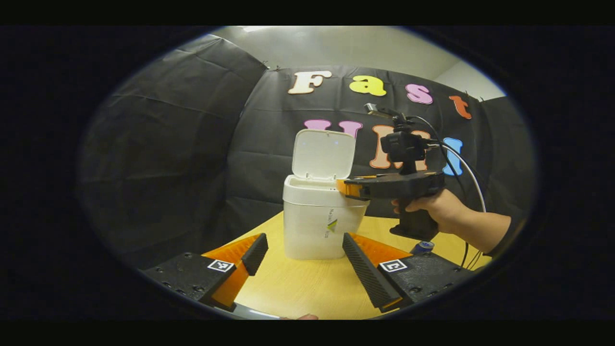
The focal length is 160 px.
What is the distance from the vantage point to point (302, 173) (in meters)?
0.492

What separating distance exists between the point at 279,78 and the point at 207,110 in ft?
1.906

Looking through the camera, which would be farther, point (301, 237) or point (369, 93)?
point (369, 93)

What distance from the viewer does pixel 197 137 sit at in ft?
1.974

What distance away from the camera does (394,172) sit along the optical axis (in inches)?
28.28

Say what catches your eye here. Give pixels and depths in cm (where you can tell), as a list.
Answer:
- blue pop can (423, 246): 28.5 cm
- white cable (480, 195)
- yellow wooden table (298, 288): 26.4 cm
- white desktop bin (314, 223): 34.0 cm

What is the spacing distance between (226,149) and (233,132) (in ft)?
0.448

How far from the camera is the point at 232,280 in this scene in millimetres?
61

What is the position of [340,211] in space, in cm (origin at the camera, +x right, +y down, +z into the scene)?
(7.5, 9.6, 33.0)

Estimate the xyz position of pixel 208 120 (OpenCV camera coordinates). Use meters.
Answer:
(-0.534, -0.333, 0.637)

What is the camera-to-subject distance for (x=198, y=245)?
653mm

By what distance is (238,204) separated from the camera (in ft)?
3.139

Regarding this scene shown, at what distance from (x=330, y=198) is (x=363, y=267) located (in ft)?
0.783

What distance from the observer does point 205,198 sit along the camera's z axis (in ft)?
2.393

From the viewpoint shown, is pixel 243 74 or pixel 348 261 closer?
pixel 348 261

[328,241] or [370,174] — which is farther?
[370,174]

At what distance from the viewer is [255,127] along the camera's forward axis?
0.872 meters

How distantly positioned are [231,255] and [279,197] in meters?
0.811
